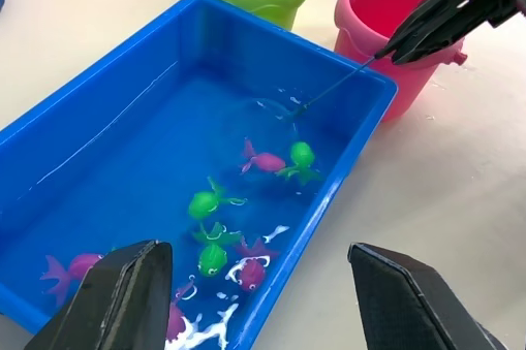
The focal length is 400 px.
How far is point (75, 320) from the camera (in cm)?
6.2
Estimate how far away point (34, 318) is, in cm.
18.1
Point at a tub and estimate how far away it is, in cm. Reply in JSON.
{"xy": [76, 169], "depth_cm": 28.6}
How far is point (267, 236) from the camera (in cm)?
28.7
